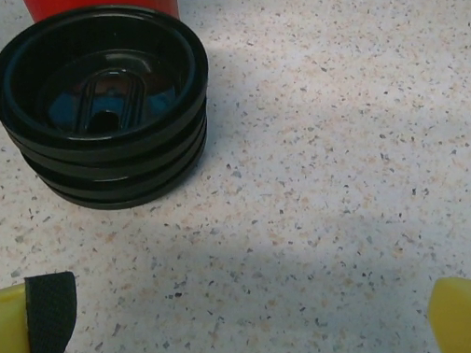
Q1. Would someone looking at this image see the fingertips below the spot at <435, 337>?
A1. No

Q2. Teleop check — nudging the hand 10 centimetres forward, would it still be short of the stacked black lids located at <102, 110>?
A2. No

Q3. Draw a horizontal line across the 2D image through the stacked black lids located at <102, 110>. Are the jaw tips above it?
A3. No

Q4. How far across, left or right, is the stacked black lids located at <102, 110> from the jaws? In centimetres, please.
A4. left 6.4

